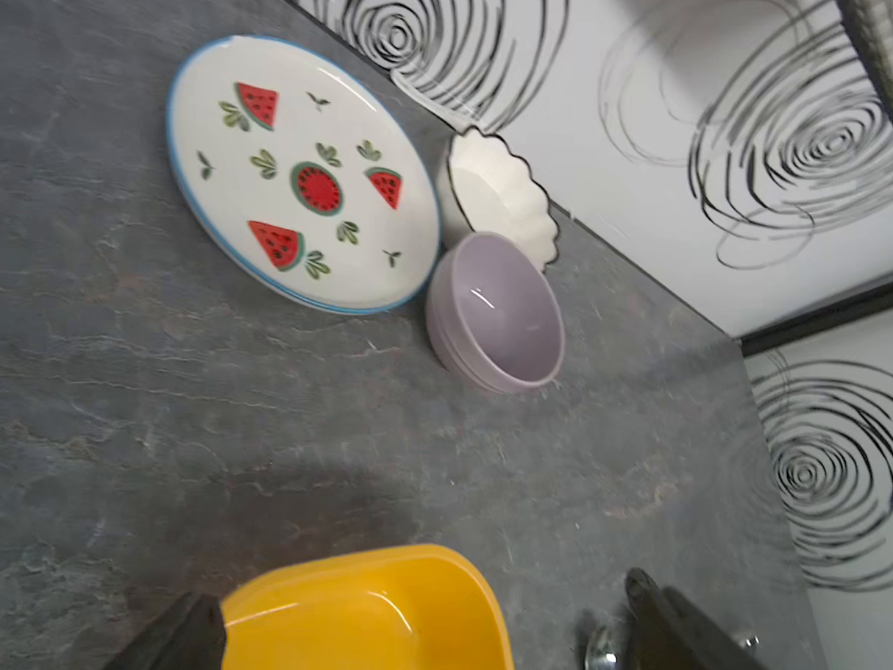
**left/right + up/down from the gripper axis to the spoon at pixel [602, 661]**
right 13.4 centimeters; down 29.4 centimeters

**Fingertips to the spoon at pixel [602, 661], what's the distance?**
36.4 centimeters

